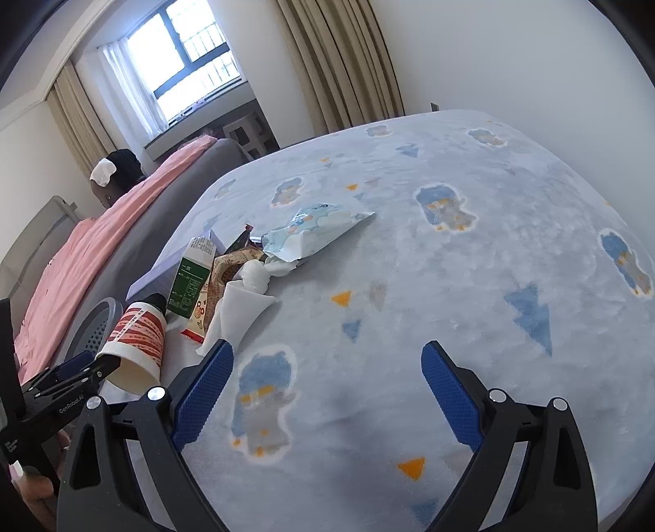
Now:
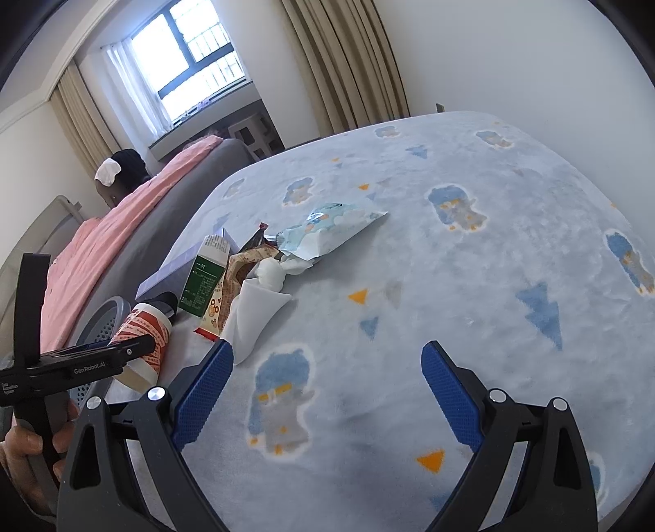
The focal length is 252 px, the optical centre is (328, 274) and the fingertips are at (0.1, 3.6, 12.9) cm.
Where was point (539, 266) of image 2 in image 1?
[530, 267]
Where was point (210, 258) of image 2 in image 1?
[195, 260]
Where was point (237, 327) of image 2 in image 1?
[221, 329]
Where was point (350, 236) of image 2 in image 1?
[335, 237]
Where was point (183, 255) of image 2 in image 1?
[171, 257]
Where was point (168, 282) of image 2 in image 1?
[157, 283]
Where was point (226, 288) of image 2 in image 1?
[211, 290]
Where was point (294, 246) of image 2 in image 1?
[277, 248]
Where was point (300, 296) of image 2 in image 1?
[283, 298]
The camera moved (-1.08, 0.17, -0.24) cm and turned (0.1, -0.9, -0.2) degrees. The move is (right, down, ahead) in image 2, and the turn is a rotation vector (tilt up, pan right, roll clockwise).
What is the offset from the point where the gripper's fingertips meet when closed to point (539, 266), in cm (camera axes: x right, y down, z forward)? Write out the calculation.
Same point in image 1: (530, 267)
Lens distortion: too large to triangulate
Depth ≈ 15.1 cm
Right of the camera ≈ 17.2 cm
Down from the camera ≈ -0.6 cm
Offset = (right, down, depth) − fingertips = (17.2, -0.6, 15.1) − (0.1, 3.6, 12.9) = (17.1, -4.2, 2.2) cm
Between the fingers? no
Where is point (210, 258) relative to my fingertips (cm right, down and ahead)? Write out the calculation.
Same point in image 1: (195, 260)
Lens distortion: too large to triangulate
Depth ≈ 20.9 cm
Right of the camera ≈ -10.6 cm
Down from the camera ≈ -1.5 cm
Offset = (right, down, depth) − fingertips = (-10.6, -1.5, 20.9) − (0.1, 3.6, 12.9) = (-10.7, -5.1, 8.0) cm
Between the fingers? no
